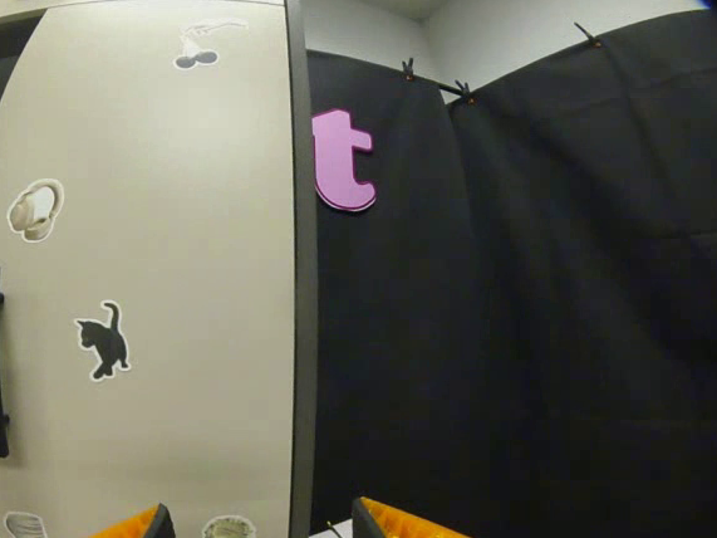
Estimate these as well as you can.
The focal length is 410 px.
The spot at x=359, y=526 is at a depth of 120 mm.
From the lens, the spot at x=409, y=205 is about 827 mm away.
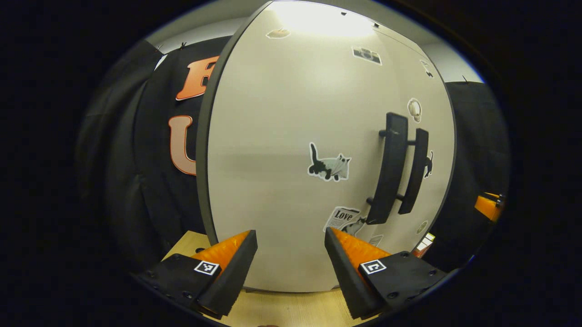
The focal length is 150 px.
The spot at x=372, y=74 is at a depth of 155 mm.
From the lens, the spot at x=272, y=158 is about 173 mm away.
